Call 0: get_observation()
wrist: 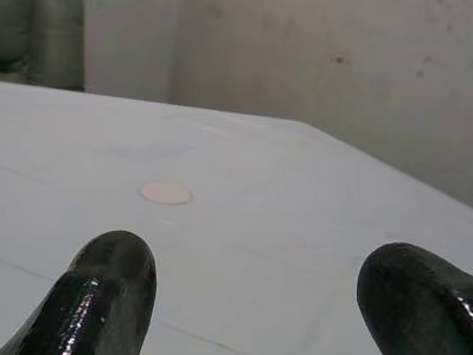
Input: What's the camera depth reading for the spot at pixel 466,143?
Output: 82.8 cm
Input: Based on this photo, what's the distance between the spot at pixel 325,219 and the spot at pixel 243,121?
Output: 39.4 cm
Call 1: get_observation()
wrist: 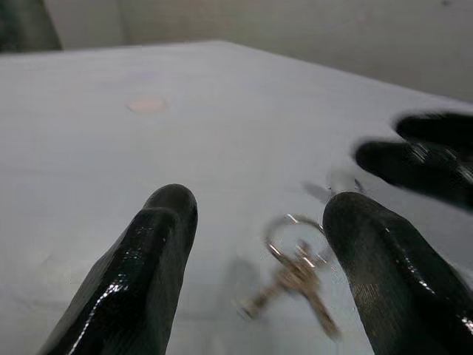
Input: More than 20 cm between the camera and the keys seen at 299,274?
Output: No
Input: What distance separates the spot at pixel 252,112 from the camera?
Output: 38.3 cm
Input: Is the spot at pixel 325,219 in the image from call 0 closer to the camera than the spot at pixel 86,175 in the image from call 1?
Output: No
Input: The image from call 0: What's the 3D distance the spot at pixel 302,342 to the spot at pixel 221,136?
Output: 47.9 cm
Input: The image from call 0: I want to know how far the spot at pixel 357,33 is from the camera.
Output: 94.2 cm
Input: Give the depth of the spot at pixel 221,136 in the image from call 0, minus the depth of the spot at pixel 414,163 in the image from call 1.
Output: 55.6 cm
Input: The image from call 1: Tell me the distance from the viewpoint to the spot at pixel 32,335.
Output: 13.8 cm
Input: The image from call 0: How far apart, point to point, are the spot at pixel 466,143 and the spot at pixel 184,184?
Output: 57.6 cm
